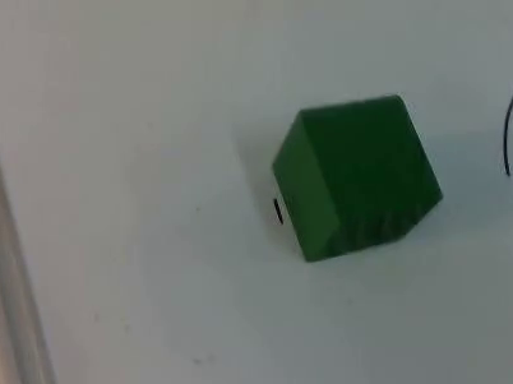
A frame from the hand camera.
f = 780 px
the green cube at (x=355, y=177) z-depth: 12.5 in.
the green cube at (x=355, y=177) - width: 2.6 in.
